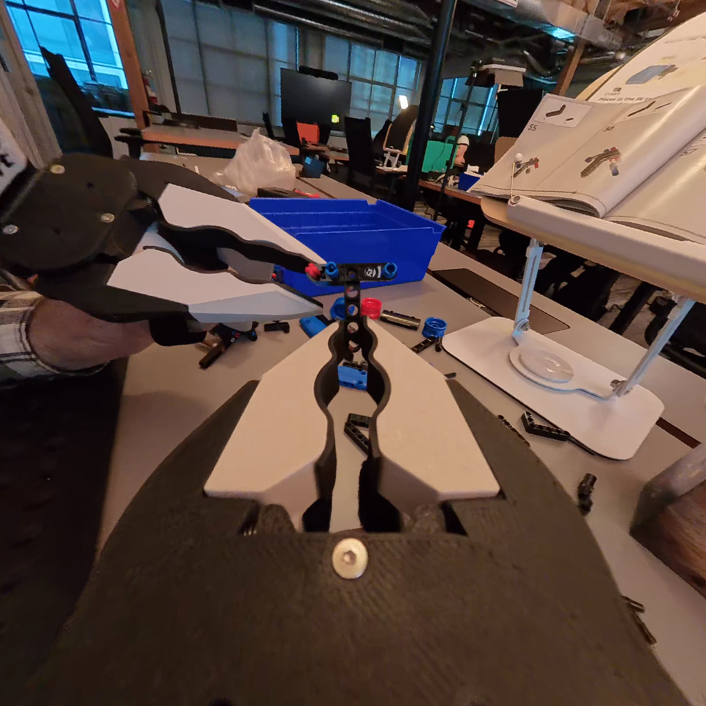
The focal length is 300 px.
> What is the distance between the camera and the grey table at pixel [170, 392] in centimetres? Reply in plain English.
Approximately 28.6cm.
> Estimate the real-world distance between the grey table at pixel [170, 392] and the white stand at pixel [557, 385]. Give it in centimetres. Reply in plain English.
Around 41.5cm.
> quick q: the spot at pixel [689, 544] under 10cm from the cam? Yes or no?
No.
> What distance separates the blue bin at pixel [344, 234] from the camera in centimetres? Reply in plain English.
That's 42.2cm.
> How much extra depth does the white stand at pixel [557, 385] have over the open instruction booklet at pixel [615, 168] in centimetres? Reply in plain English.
It's 8.7cm deeper.
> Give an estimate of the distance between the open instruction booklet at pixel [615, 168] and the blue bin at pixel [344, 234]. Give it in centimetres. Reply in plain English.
roughly 29.0cm
